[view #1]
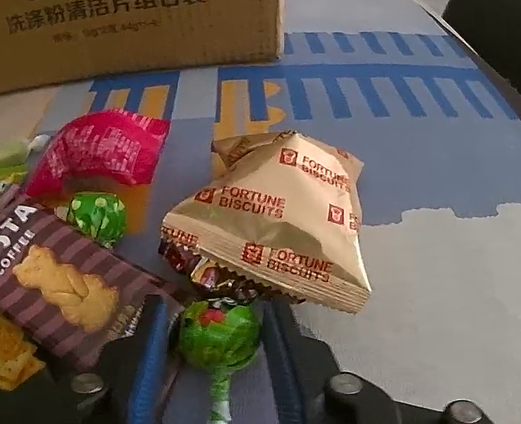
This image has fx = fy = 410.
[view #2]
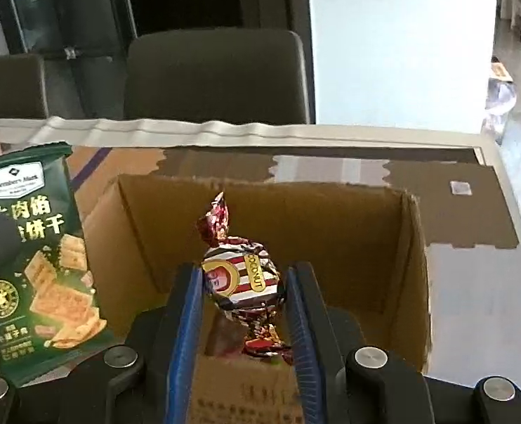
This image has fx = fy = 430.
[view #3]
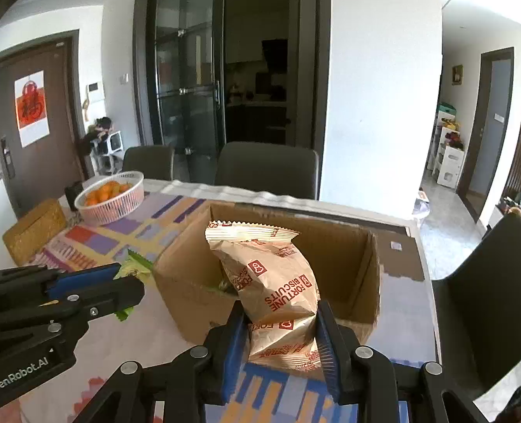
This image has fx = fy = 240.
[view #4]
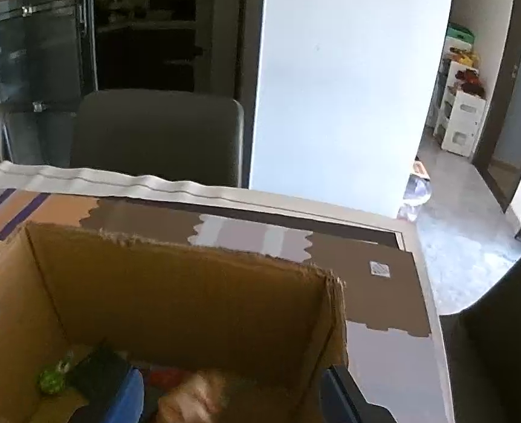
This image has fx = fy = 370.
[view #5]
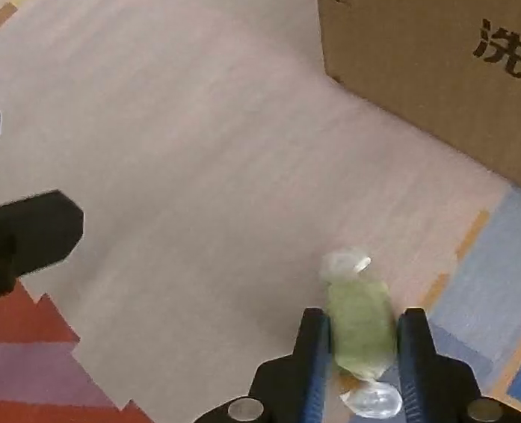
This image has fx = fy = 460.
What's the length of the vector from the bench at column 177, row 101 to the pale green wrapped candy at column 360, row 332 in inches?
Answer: 4.4
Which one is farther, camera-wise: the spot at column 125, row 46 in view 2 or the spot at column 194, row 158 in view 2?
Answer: spot at column 125, row 46 in view 2
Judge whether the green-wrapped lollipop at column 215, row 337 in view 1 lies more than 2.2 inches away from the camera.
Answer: Yes.
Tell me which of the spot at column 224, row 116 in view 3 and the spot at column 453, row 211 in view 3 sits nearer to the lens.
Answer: spot at column 224, row 116 in view 3
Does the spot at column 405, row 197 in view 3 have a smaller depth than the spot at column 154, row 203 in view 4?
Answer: No.
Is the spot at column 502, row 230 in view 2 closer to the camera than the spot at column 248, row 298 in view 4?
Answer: No.
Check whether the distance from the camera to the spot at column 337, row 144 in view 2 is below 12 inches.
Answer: No.
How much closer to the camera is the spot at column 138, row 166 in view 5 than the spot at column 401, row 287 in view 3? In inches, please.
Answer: 8.1
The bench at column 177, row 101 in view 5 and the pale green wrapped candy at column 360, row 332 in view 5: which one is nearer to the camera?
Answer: pale green wrapped candy
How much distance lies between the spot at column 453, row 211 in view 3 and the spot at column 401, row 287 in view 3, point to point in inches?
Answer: 101.7
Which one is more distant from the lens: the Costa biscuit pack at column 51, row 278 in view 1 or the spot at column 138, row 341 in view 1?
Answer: Costa biscuit pack at column 51, row 278 in view 1
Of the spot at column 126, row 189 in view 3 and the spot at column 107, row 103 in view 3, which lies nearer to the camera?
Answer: spot at column 126, row 189 in view 3
